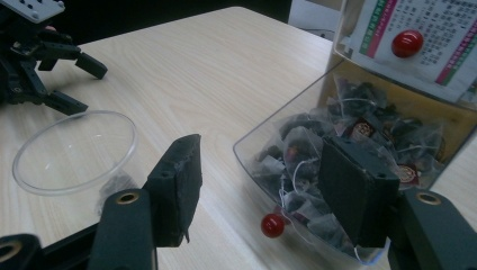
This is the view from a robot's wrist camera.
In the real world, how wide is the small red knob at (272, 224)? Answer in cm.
1.7 cm
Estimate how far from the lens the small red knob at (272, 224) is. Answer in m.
0.175 m
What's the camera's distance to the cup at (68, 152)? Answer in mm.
178 mm
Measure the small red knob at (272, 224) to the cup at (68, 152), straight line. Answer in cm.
15.8 cm
